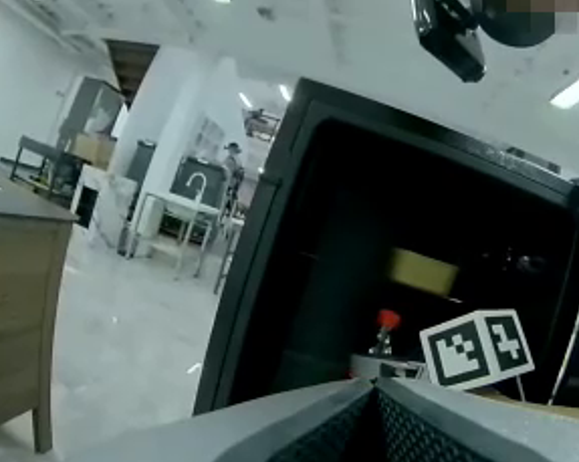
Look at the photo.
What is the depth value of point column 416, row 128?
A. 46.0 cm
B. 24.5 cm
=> B
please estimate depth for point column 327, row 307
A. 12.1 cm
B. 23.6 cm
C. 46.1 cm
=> C
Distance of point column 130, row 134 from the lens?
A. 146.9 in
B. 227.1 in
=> A
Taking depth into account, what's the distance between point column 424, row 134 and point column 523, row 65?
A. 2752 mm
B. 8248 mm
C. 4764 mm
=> A
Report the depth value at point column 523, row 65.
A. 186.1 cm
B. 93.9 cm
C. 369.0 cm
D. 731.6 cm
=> A
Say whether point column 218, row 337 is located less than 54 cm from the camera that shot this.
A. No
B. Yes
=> B
